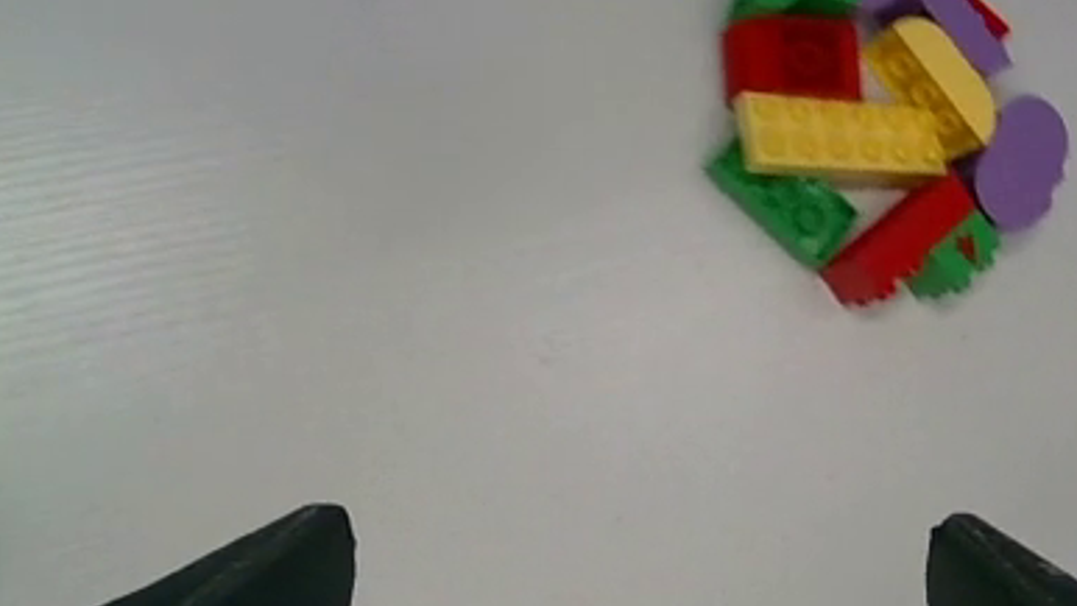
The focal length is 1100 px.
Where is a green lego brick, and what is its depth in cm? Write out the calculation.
Location: (804, 213)
Edge pixels: (729, 146), (838, 246)
Size in the image = √((838 − 729)² + (246 − 146)²) = 148 px
Physical size ≈ 6.3 cm
Distance from the camera = focal length × physical size / size in the image = 1100 × 6.3 / 148 = 46.8 cm
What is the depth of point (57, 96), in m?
0.372
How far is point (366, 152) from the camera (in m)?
0.407
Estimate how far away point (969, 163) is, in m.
0.476
